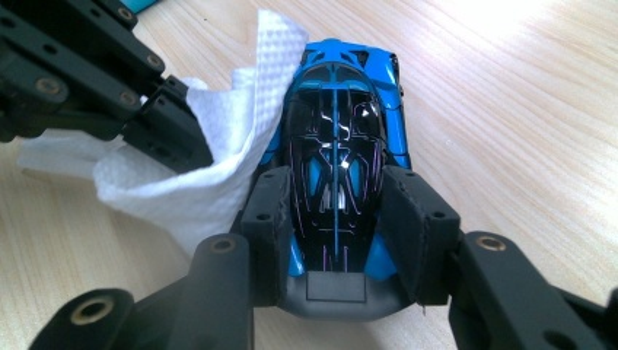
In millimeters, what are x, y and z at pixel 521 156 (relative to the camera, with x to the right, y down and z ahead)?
(106, -9, 157)

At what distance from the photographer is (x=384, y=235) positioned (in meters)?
0.09

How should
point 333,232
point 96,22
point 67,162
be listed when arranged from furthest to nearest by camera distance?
point 67,162, point 96,22, point 333,232

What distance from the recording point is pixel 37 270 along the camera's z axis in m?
0.13

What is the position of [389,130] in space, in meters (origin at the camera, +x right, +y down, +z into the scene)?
(0.032, -0.017, 0.124)

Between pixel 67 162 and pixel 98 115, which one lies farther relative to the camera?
pixel 67 162

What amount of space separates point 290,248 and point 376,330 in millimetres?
54

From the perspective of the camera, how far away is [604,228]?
0.445 feet

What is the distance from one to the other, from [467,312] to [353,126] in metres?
0.06

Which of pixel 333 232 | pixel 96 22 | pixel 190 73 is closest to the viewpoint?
pixel 333 232

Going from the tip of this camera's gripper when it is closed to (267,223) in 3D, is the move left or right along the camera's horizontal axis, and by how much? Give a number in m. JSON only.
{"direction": "left", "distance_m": 0.018}

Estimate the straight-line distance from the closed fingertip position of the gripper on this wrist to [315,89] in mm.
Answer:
41

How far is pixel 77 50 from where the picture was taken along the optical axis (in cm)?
11.6

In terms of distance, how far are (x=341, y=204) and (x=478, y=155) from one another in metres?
0.10

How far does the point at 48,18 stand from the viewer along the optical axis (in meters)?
0.11

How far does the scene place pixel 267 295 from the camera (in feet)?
0.24

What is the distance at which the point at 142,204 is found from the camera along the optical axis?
0.11 metres

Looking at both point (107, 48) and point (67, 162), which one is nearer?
point (107, 48)

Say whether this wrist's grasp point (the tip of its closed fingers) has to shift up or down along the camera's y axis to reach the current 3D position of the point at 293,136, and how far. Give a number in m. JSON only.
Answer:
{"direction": "up", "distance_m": 0.020}

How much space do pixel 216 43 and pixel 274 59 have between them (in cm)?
10.5

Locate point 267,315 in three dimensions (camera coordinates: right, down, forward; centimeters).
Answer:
(-1.5, 5.2, 11.7)

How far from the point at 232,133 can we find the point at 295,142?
0.03 metres

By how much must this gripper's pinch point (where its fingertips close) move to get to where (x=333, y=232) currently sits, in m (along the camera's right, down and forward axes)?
(-0.002, 0.010, -0.022)

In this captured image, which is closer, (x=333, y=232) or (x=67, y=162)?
(x=333, y=232)

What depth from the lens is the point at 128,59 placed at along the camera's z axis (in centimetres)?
11.9

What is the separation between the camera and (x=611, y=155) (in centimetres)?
15.6

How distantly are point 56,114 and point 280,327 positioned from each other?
3.86 inches
